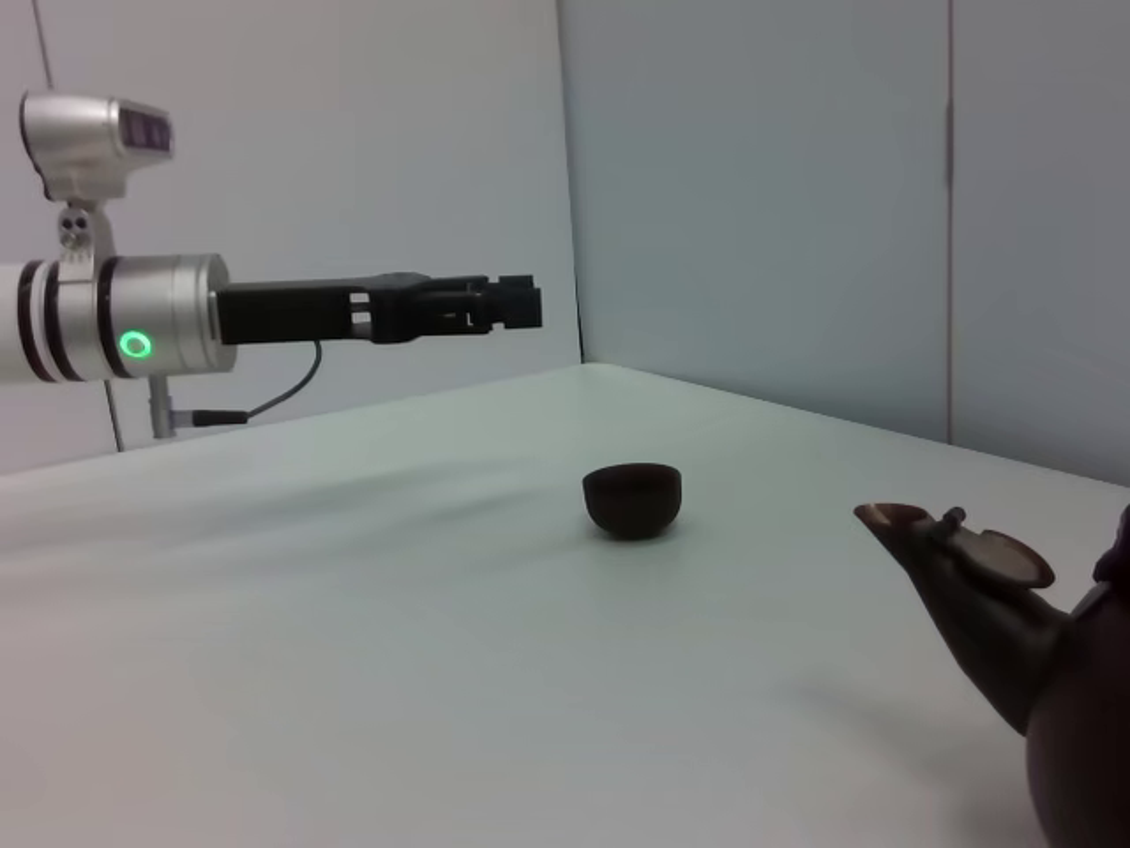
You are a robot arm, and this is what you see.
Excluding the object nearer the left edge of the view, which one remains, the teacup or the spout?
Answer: the spout
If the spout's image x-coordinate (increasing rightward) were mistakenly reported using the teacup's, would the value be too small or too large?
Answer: too small
